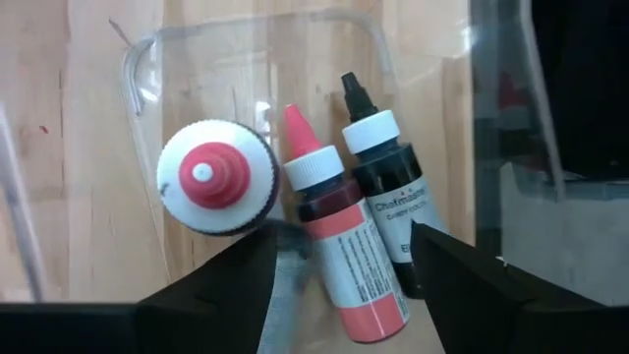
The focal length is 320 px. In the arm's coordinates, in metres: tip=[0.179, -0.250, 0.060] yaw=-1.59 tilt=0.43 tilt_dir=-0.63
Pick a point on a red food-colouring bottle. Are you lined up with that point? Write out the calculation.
Red food-colouring bottle: at (340, 250)
Where the gripper would land: (325, 224)
Error right in the picture ≈ 0.007 m
Error up in the picture ≈ -0.011 m
Picture right, in the arm's axes = (cos(yaw), sin(yaw)) = (cos(-1.59), sin(-1.59)) = (-0.019, -1.000)
Picture up, in the arm's axes = (-sin(yaw), cos(yaw)) = (1.000, -0.019)
Move = error right · picture right + error up · picture up = 0.007 · (-0.019, -1.000) + (-0.011) · (1.000, -0.019) = (-0.011, -0.007) m
New position = tip + move = (0.179, -0.250) + (-0.011, -0.007) = (0.168, -0.257) m
Length of the move = √((-0.011)² + (-0.007)²) = 0.013 m
Lined up (within 0.02 m)? 0.013 < 0.02, so yes
